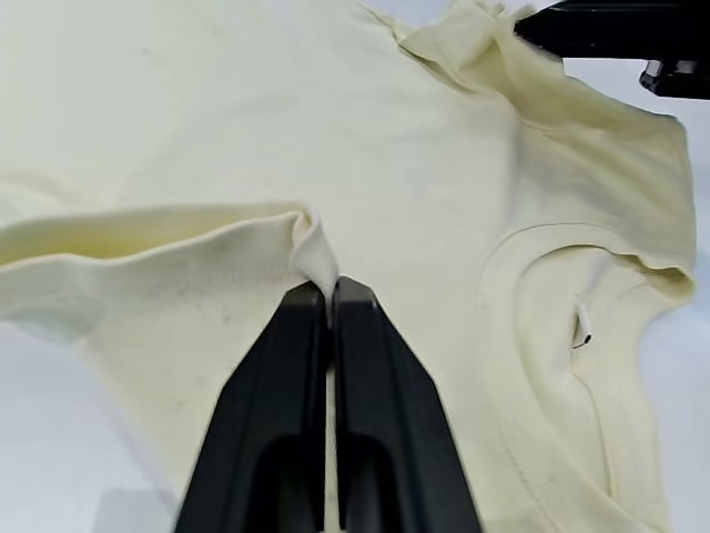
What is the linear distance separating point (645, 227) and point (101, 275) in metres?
0.281

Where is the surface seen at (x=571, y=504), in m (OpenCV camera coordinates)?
(0.076, 0.076, 0.116)

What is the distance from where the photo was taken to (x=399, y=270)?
0.493 feet

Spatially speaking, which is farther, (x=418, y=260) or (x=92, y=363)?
(x=418, y=260)

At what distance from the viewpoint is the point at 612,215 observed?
0.207 m

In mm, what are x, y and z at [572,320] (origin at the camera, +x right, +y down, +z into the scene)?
(105, 17, 161)

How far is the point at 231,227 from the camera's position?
109 millimetres

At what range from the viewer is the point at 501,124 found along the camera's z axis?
230mm

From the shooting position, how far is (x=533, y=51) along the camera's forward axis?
20.8cm

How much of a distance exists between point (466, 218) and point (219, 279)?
0.137 m

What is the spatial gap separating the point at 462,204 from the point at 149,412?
173 mm

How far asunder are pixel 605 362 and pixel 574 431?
49 mm

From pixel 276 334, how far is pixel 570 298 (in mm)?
156

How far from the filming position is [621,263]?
0.619 feet

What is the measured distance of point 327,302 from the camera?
8.7 cm

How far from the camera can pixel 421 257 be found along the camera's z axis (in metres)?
0.162

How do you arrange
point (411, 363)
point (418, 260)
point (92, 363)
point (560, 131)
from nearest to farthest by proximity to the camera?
point (411, 363) < point (92, 363) < point (418, 260) < point (560, 131)

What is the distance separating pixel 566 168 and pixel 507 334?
0.142 metres

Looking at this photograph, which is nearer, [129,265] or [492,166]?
[129,265]

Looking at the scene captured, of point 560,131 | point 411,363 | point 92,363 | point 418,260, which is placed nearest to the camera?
point 411,363

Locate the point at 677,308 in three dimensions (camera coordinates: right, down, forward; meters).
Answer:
(0.178, 0.013, 0.184)

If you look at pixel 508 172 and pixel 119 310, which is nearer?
pixel 119 310

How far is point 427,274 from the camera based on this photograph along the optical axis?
15.6cm
